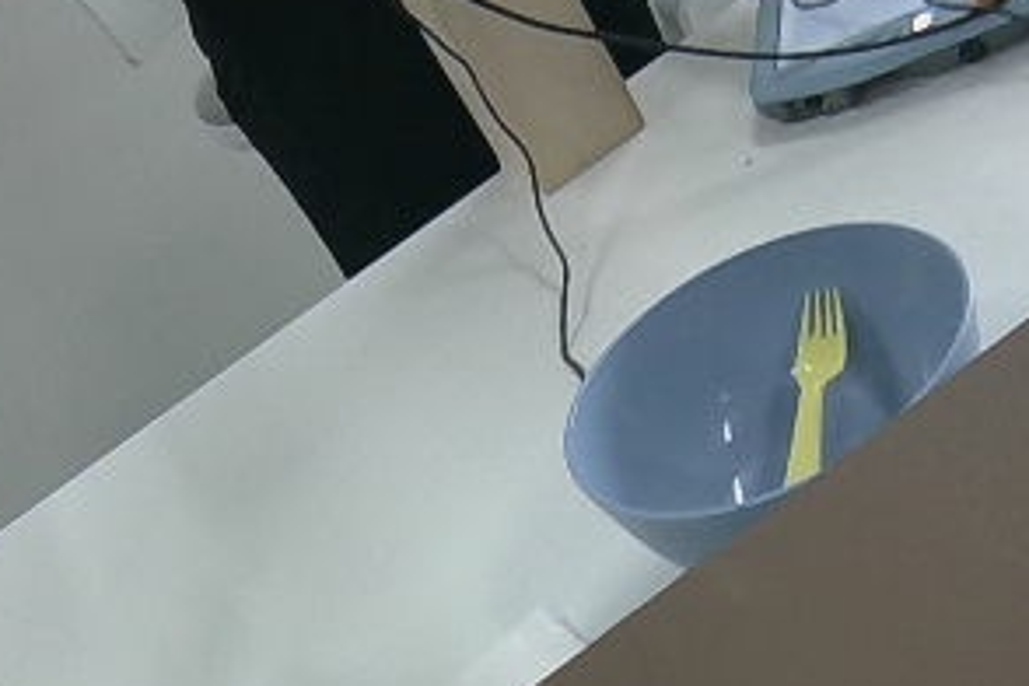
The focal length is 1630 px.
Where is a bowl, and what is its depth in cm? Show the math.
Pixel: (677, 428)
Edge pixels: (592, 498), (938, 241)
Size in pixels = √((938 − 592)² + (498 − 241)²) = 431 px
Real size ≈ 19.2 cm
Depth = focal length × real size ÷ size in pixels = 1630 × 19.2 ÷ 431 = 72.6 cm
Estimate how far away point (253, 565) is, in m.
1.001
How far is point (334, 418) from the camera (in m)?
1.087
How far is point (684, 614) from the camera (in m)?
0.616
